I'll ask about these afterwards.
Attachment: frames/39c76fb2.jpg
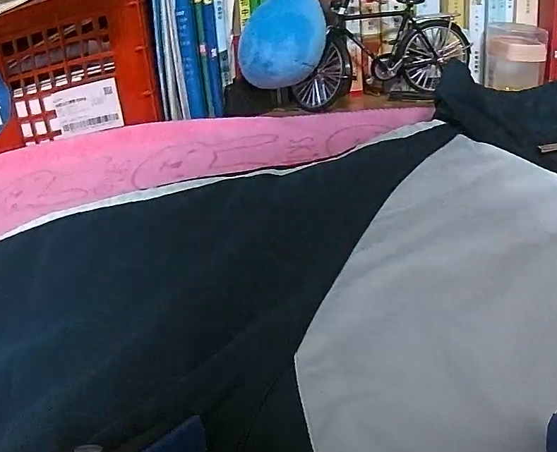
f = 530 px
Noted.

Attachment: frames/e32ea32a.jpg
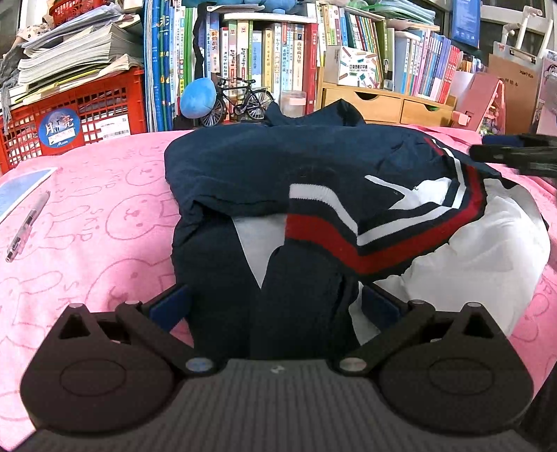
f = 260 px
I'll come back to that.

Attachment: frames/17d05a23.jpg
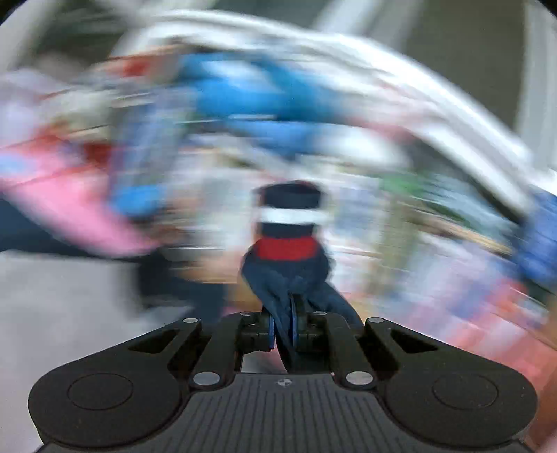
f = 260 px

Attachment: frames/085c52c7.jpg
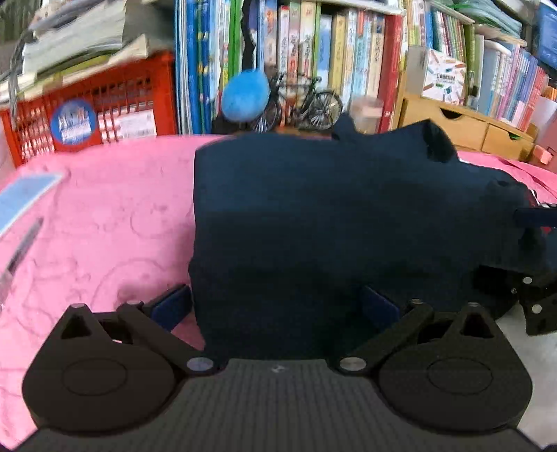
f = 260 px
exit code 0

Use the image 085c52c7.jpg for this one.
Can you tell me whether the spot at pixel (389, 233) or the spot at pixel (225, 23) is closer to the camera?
The spot at pixel (389, 233)
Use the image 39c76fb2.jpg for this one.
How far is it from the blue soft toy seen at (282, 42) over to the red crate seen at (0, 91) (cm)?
24.1 centimeters
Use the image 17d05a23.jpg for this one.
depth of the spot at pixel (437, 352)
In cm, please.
6.1 centimeters
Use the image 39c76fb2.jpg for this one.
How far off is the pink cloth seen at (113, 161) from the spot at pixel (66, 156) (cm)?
5.2 centimeters
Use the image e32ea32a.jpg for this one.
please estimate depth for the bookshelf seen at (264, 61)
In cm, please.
47.2 centimeters
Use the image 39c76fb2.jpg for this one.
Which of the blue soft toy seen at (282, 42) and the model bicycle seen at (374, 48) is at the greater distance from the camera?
The model bicycle
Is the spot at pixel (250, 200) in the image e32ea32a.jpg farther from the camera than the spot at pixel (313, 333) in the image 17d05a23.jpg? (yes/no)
Yes
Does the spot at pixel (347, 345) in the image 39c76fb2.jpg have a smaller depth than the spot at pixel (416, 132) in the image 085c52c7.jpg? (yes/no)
Yes
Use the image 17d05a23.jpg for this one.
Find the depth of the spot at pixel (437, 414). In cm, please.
3.8 centimeters
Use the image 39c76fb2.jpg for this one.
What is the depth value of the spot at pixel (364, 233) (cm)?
21.4 centimeters
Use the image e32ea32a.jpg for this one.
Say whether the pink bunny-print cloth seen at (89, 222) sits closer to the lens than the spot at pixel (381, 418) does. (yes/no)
No
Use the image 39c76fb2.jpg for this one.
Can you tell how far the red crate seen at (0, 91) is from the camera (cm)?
39.6 centimeters
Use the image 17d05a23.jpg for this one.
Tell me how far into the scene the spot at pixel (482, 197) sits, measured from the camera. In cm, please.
44.9 centimeters
